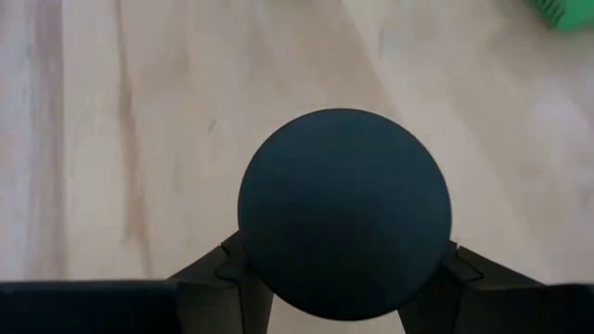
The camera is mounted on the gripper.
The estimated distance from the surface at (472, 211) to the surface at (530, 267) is 45mm.
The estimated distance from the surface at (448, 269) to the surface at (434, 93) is 200mm.
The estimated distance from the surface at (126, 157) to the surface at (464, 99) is 249mm.
